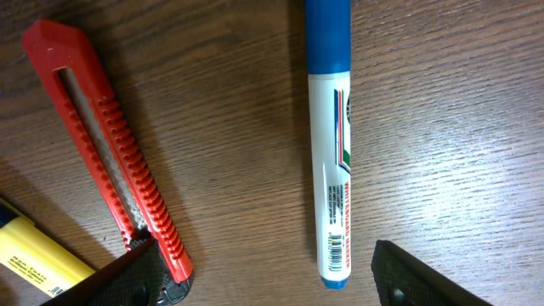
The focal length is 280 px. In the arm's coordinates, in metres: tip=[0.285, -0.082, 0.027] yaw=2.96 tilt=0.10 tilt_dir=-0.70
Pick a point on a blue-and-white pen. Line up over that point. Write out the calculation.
Blue-and-white pen: pixel (327, 12)
Going straight down, the gripper lands at: (276, 196)
Gap right in the image ≈ 0.017 m
Gap up in the image ≈ 0.076 m
Image right, in the arm's axes = (cos(yaw), sin(yaw)) = (cos(2.96), sin(2.96)) = (-0.984, 0.181)
Image up, in the arm's axes = (-sin(yaw), cos(yaw)) = (-0.181, -0.984)
Move = gap right × image right + gap up × image up = 0.017 × (-0.984, 0.181) + 0.076 × (-0.181, -0.984) = (-0.030, -0.072) m
Goal = tip + move = (0.285, -0.082) + (-0.030, -0.072) = (0.255, -0.154) m
Length of the move = √((-0.030)² + (-0.072)²) = 0.078 m
Lined up before moving (within 0.02 m)? 0.078 ≥ 0.02, so no
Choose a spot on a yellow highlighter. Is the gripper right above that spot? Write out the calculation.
Yellow highlighter: pixel (36, 258)
Going straight down, the gripper lands at: (276, 196)
Gap right in the image ≈ -0.123 m
Gap up in the image ≈ -0.038 m
Image right, in the arm's axes = (cos(yaw), sin(yaw)) = (cos(2.96), sin(2.96)) = (-0.984, 0.181)
Image up, in the arm's axes = (-sin(yaw), cos(yaw)) = (-0.181, -0.984)
Move = gap right × image right + gap up × image up = -0.123 × (-0.984, 0.181) + (-0.038) × (-0.181, -0.984) = (0.128, 0.015) m
Goal = tip + move = (0.285, -0.082) + (0.128, 0.015) = (0.413, -0.067) m
Length of the move = √(0.128² + 0.015²) = 0.129 m
Lined up (within 0.02 m)? 0.129 ≥ 0.02, so no
